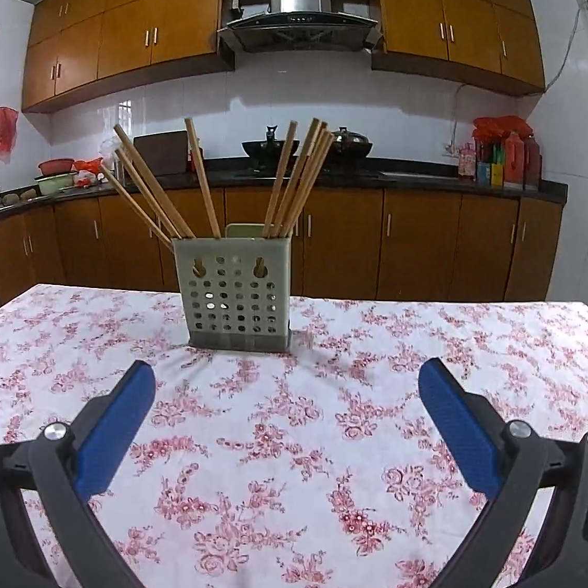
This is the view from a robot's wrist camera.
need distance the cloth at 302,479 to the perforated holder at 232,279
[a] 5.4 cm
[b] 13.7 cm
[c] 8.6 cm
[d] 21.9 cm
[d]
How broad is the perforated holder at 232,279?
[a] 6.1 cm
[b] 12.9 cm
[b]
Please report the distance between the lens and the perforated holder at 232,279.
[a] 24.7 cm
[b] 35.2 cm
[b]
What's the distance to the wooden chopstick at 273,199 from the camera position?
[a] 8.0 cm
[b] 15.6 cm
[c] 59.5 cm
[d] 30.4 cm
[d]
